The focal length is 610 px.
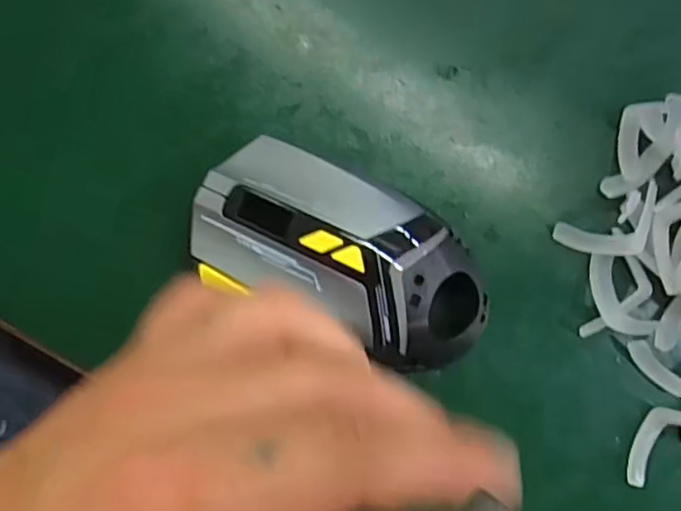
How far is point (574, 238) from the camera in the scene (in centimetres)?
25.5

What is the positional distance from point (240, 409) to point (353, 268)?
0.258 ft

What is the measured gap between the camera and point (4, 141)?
64.2 centimetres

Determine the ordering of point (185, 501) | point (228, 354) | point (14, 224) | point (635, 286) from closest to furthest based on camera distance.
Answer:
point (185, 501)
point (228, 354)
point (635, 286)
point (14, 224)

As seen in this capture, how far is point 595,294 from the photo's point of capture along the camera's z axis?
0.26 m

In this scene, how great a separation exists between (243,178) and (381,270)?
60 mm

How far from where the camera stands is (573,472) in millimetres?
263

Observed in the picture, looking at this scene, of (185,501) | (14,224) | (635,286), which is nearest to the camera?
(185,501)

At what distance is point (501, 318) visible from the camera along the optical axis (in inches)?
10.04

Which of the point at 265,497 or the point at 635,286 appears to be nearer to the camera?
the point at 265,497

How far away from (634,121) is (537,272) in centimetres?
7.4

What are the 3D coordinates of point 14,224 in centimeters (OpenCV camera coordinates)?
(-35.7, -3.4, 66.3)

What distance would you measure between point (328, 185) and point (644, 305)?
6.14 inches

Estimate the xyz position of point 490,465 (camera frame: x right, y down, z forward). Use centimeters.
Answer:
(3.7, 5.2, 15.0)

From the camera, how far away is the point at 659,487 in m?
0.27

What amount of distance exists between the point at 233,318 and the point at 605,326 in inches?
6.62

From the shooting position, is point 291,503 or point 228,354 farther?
point 228,354

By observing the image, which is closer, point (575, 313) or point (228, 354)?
point (228, 354)

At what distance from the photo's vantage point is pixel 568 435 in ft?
0.86

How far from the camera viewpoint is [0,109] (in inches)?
24.99

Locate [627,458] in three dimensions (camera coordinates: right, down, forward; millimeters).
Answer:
(126, 89, 266)

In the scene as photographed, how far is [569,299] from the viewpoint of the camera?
25.6 centimetres
